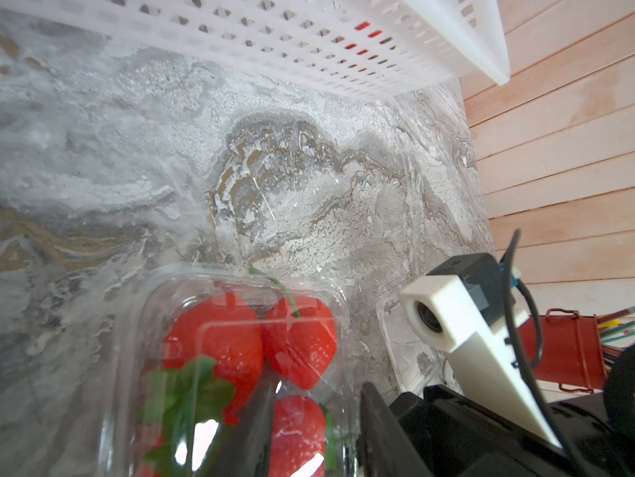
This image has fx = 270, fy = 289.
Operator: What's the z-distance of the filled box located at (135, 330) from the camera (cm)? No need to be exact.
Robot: 11 centimetres
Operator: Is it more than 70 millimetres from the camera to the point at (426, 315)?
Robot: yes
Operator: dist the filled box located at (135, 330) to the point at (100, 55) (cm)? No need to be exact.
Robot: 11 centimetres
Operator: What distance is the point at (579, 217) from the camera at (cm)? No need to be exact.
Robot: 48 centimetres
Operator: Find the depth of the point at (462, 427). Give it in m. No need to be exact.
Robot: 0.14 metres
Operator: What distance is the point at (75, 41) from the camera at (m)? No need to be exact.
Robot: 0.11 metres
